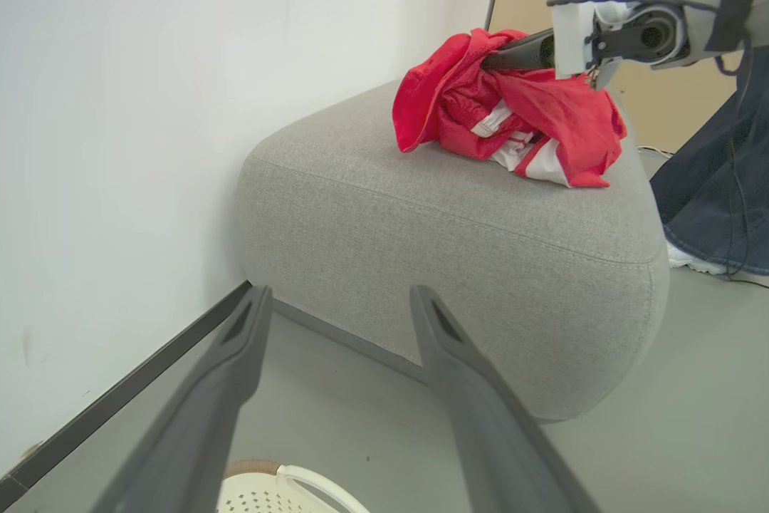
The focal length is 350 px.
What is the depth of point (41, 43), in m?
0.291
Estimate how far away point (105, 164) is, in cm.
38.0
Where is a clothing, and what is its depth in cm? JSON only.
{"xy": [518, 114], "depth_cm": 34.4}
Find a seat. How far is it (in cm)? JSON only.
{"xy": [447, 234], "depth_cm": 36.4}
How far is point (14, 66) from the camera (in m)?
0.282
